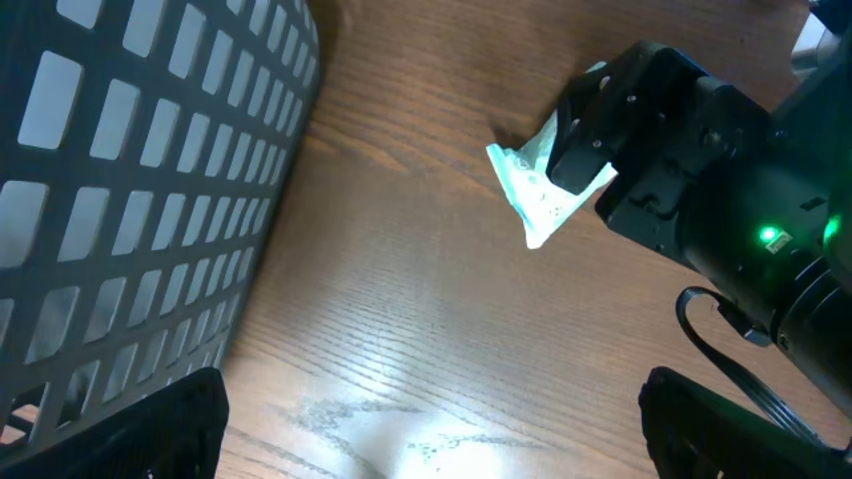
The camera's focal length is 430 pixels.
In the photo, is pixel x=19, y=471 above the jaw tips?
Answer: No.
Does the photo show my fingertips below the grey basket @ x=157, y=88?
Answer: Yes.
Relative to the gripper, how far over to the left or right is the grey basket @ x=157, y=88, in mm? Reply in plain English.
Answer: The side offset from the fingertips to the grey basket @ x=157, y=88 works out to 100 mm left.
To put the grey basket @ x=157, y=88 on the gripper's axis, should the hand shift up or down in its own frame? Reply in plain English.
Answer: For pointing at the grey basket @ x=157, y=88, the required vertical shift in the tool frame is up.
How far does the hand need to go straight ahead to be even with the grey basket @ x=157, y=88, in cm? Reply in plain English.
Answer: To be level with the grey basket @ x=157, y=88, the gripper must still advance 10 cm.
